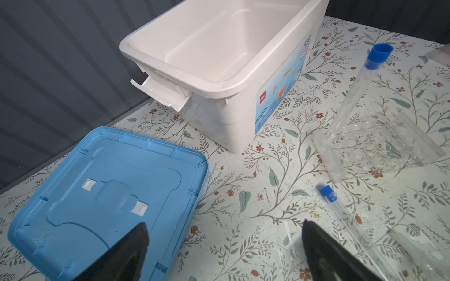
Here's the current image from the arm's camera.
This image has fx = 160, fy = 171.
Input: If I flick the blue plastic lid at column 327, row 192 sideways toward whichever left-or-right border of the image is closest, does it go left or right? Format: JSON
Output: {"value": "right"}
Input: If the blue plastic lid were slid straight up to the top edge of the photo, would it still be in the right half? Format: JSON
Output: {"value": "yes"}
